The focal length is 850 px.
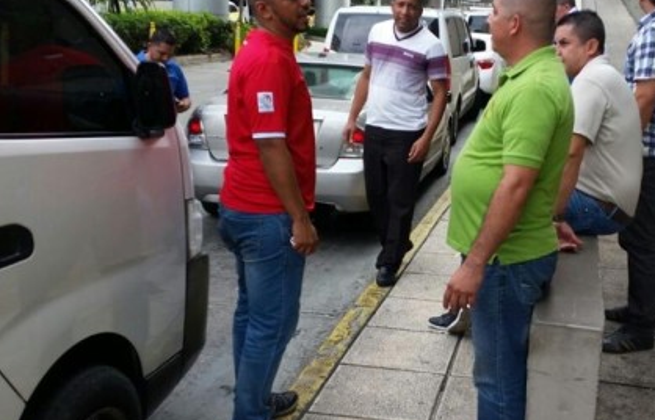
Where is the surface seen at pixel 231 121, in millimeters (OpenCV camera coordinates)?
(-369, -340, 3264)

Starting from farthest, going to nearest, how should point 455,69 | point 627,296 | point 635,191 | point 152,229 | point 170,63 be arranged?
point 455,69 → point 170,63 → point 627,296 → point 635,191 → point 152,229

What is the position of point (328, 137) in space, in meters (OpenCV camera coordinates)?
(0.01, -0.56, 6.47)

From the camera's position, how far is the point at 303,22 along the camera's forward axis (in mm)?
3208

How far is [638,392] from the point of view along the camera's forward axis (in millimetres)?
3969

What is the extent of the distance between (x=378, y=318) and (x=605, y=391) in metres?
1.43

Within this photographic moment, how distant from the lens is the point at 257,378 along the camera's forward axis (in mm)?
3402

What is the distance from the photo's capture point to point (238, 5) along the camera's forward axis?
2528 cm

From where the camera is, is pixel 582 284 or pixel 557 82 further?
pixel 582 284

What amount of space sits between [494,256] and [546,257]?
0.62 ft

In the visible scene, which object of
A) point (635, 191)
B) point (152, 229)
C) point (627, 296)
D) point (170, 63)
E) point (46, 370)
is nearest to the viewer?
point (46, 370)

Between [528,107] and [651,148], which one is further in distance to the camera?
[651,148]

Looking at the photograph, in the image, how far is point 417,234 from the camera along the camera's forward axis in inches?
268

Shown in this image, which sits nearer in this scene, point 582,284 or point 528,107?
point 528,107

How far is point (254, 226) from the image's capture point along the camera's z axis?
3227 millimetres

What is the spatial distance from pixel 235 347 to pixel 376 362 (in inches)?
39.0

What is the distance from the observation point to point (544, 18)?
2.64 m

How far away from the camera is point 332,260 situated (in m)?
6.44

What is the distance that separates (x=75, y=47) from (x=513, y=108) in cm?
145

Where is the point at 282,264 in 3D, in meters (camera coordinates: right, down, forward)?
(-0.17, 0.21, 3.30)

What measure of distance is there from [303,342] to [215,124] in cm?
232

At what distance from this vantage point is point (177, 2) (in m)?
24.4

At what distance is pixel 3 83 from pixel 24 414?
946 mm
